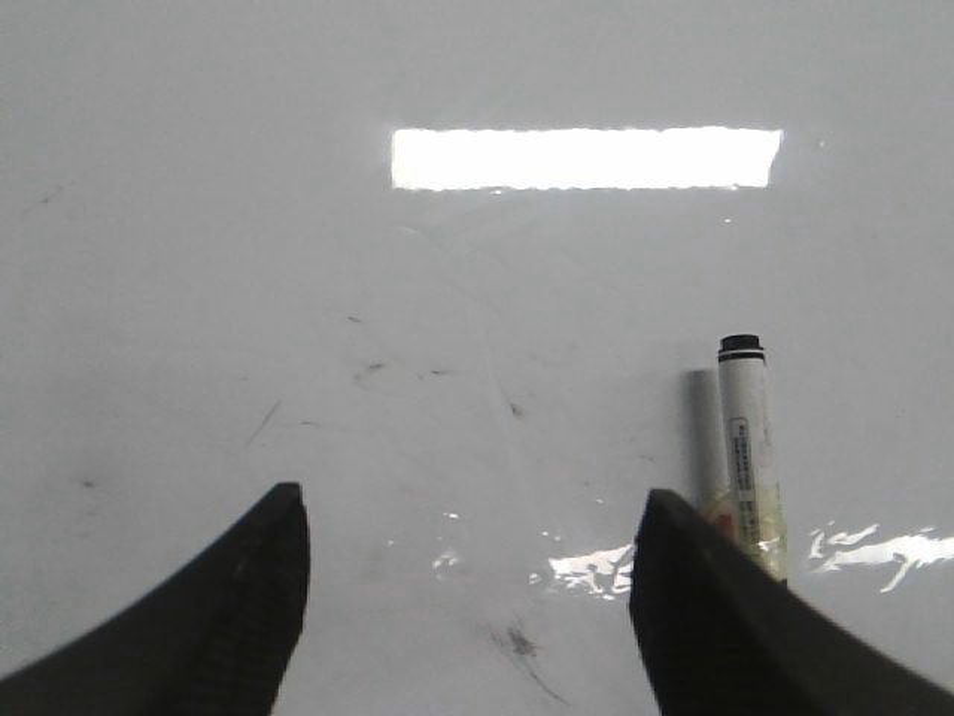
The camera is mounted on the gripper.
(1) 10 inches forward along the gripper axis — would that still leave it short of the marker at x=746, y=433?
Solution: No.
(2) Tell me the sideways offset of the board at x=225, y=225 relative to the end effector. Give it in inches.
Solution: 3.1 inches to the left.
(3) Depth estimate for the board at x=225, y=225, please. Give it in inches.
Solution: Roughly 9.3 inches.
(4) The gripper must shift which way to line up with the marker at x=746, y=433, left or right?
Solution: Right.
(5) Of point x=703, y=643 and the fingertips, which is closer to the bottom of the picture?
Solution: Point x=703, y=643.
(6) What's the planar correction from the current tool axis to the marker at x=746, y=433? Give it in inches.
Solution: 3.6 inches to the right; 1.9 inches down.
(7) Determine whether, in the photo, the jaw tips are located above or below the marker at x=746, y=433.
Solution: Below.
